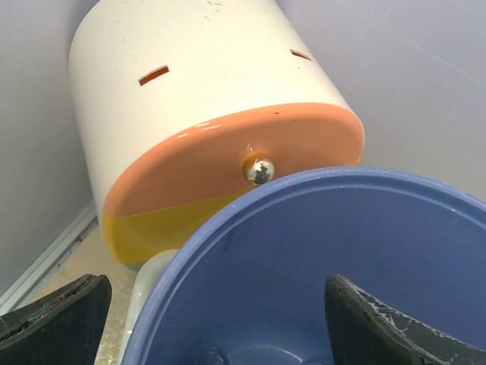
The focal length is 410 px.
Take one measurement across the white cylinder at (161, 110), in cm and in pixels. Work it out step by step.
Actual size ≈ 19.4 cm
Endpoints: (84, 147), (303, 43)
Size in the image = sqrt((303 - 84)^2 + (147 - 43)^2) = 242 px
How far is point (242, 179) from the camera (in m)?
0.306
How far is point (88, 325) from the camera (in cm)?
12.6
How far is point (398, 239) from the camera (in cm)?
24.6
